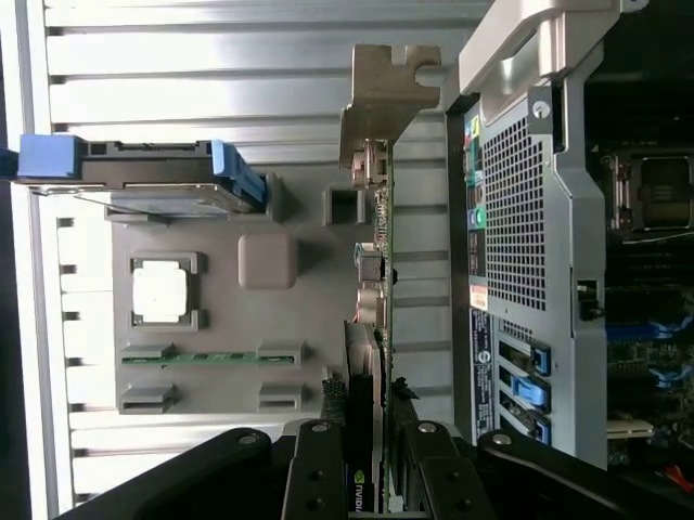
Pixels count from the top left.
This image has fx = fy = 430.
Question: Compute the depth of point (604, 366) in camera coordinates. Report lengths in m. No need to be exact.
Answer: Close to 0.20 m.

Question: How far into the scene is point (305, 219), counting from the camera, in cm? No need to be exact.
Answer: Its depth is about 36 cm.

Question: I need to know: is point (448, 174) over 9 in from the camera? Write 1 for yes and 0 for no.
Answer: 1

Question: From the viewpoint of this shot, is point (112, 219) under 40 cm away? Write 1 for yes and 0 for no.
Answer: 1

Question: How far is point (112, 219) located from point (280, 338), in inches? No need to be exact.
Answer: Approximately 6 in.

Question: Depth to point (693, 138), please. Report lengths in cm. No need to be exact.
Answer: The camera is 35 cm from point (693, 138).

